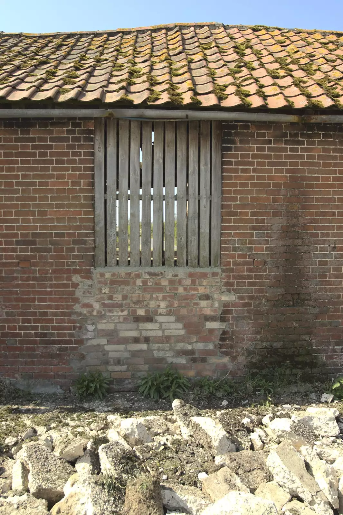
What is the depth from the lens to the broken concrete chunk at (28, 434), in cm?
345.1
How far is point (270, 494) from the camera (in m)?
2.623
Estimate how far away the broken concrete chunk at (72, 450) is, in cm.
300.4
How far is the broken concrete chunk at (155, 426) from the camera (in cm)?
361.1
